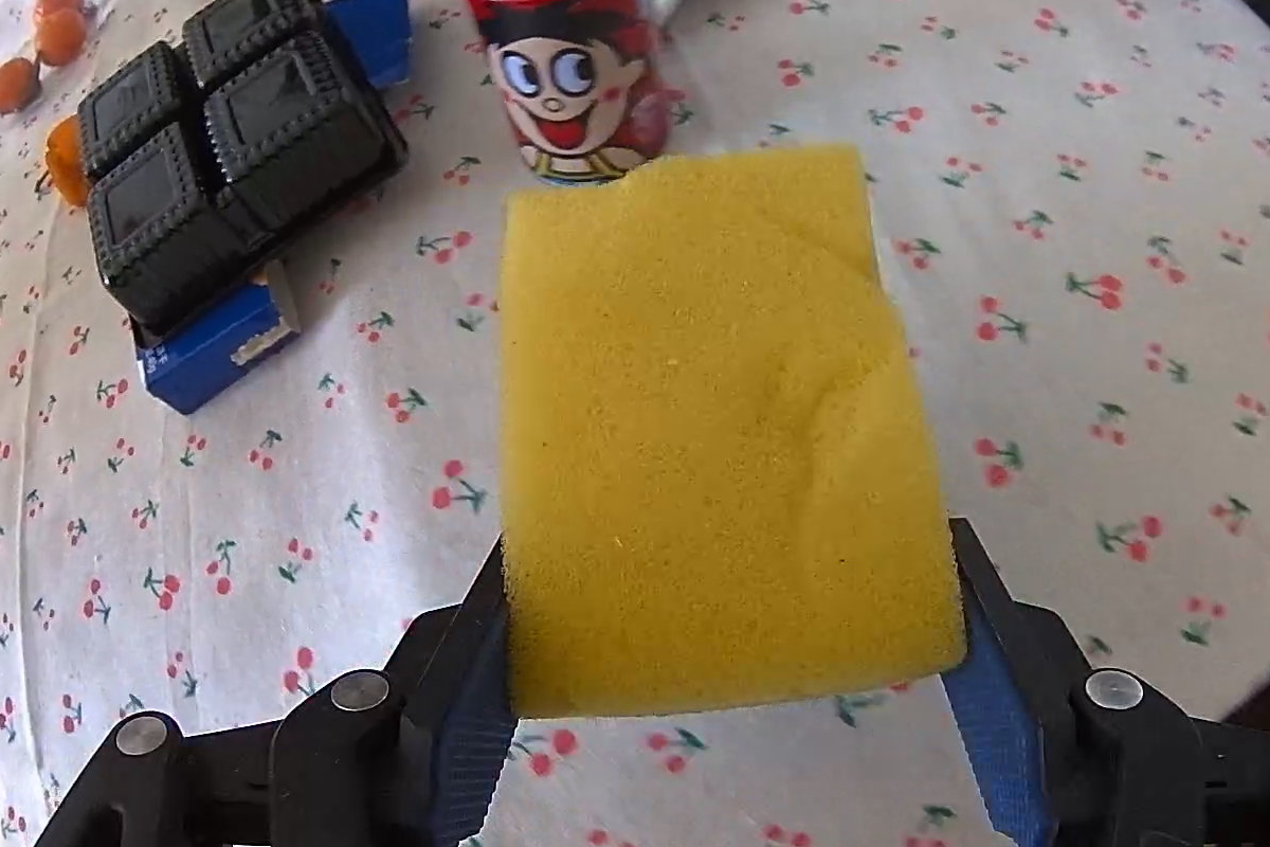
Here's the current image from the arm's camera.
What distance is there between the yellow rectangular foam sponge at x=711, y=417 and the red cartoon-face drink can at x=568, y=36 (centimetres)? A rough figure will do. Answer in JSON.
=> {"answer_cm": 12}
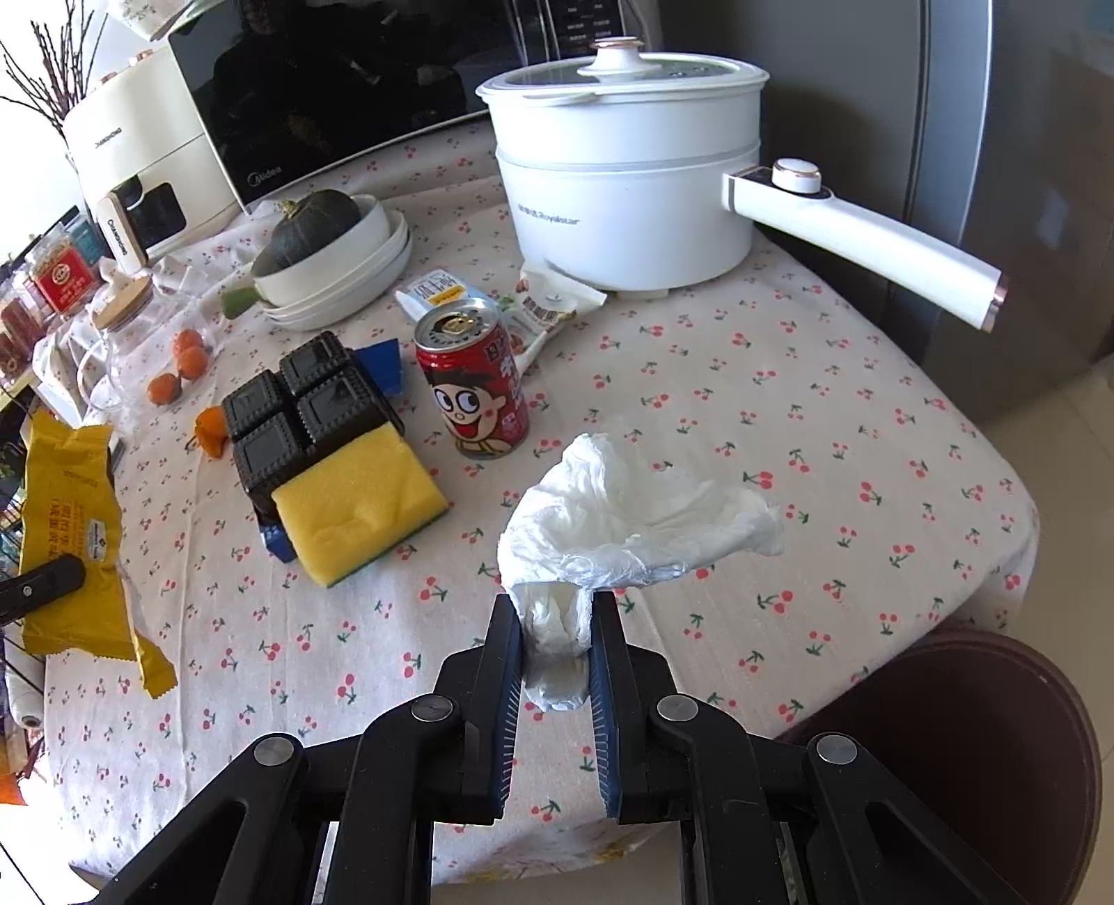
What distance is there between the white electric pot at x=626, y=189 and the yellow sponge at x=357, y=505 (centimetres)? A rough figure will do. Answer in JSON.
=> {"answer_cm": 28}
